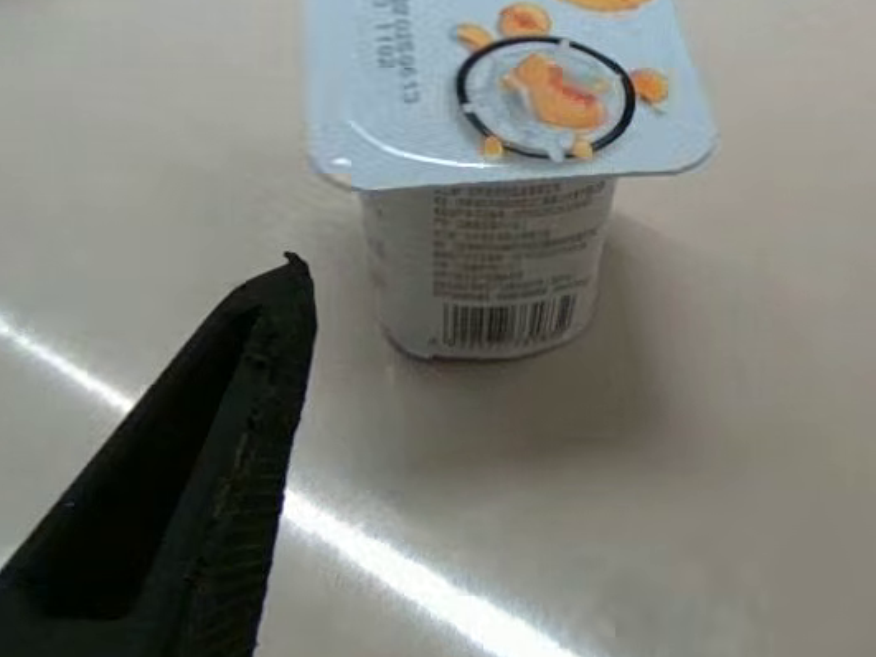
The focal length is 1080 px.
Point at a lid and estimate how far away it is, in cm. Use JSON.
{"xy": [500, 70], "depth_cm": 18.7}
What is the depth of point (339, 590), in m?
0.196
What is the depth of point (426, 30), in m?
0.191
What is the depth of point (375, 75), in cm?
18.5
